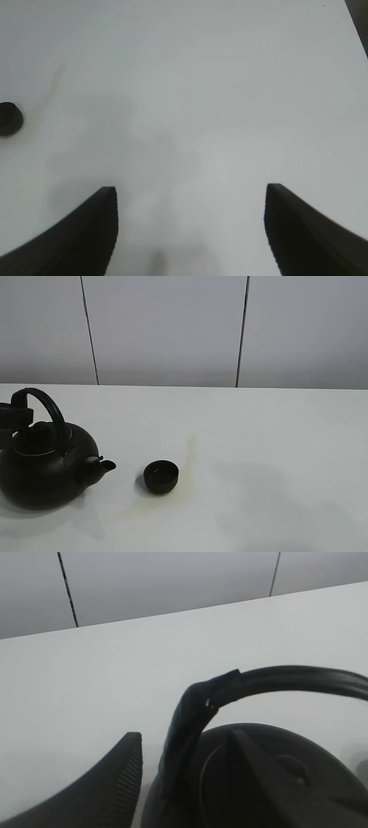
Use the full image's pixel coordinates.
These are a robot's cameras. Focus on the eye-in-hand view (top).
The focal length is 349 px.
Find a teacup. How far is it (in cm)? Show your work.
Position in the image: (9, 118)
Edge pixels: (11, 103), (11, 135)
Size in the image = 135 - 103 = 32 px
Actual size ≈ 3.7 cm
Depth = focal length · actual size / size in the image = 349 · 3.7 / 32 = 40.4 cm
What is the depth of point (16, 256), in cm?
7.5
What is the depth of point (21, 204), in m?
0.373
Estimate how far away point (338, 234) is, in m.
0.086
